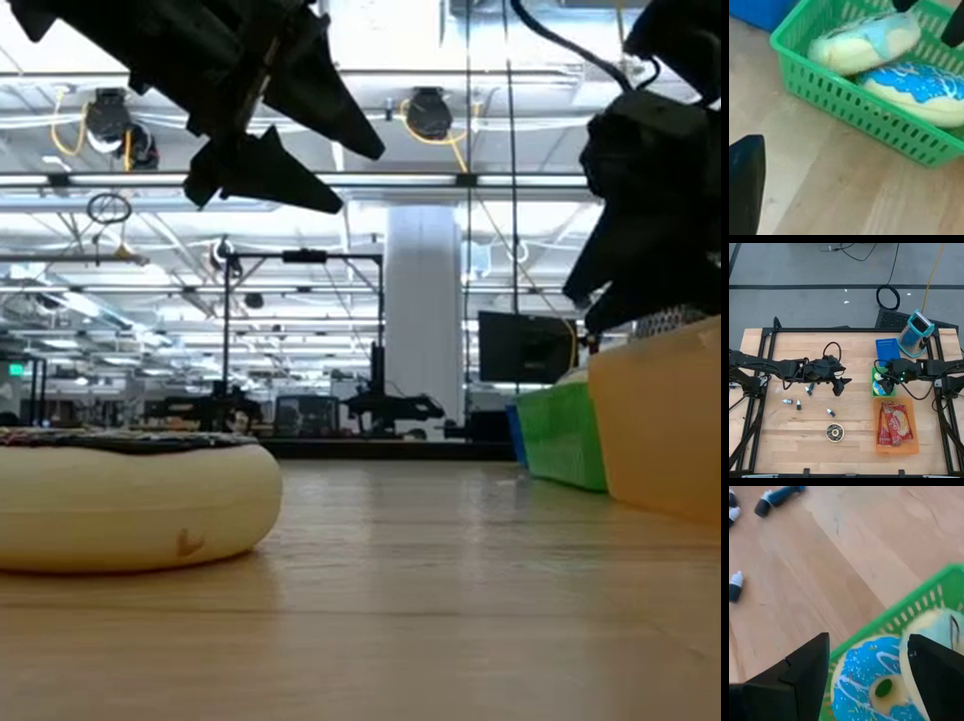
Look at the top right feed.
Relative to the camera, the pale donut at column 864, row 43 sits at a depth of 29cm.
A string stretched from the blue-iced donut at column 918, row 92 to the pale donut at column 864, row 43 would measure 5cm.
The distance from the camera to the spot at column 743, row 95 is 33cm.
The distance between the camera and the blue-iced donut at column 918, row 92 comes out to 29cm.
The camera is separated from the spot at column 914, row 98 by 28cm.
